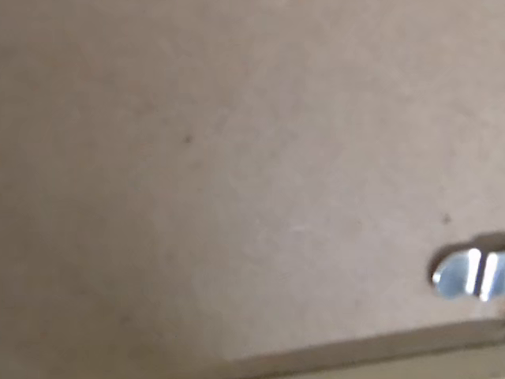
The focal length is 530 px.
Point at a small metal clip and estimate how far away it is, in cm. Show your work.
Position in the image: (483, 271)
Edges: (486, 236), (504, 294)
Size in the image = √((504 − 486)² + (294 − 236)²) = 61 px
Real size ≈ 1.1 cm
Depth = focal length × real size / size in the image = 530 × 1.1 / 61 = 9.6 cm
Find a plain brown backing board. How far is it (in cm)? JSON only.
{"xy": [215, 7], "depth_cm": 7.4}
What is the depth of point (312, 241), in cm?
8.5
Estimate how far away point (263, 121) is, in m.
0.079
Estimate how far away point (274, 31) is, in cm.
7.6
